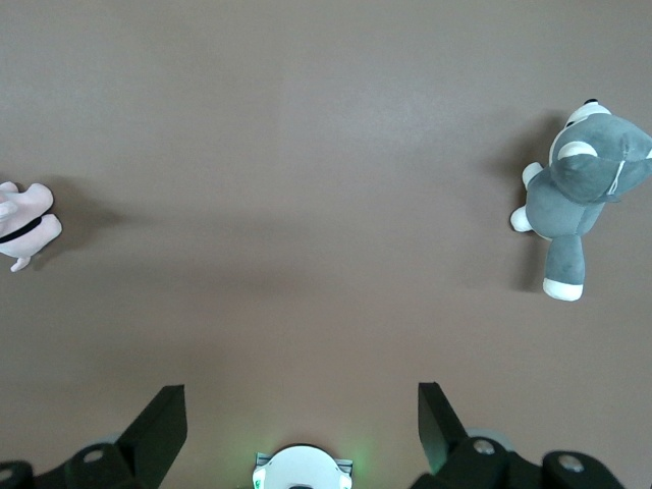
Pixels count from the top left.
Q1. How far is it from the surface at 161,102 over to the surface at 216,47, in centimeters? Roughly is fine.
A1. They're about 12 cm apart.

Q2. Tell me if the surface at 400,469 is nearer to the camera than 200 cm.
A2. yep

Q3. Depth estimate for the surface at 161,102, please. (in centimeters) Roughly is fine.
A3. Somewhere near 61 cm.

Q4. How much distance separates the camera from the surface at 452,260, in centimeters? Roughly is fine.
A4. About 66 cm.

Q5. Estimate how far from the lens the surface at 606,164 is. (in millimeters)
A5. The surface at 606,164 sits about 481 mm away.

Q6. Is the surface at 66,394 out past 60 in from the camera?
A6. nope

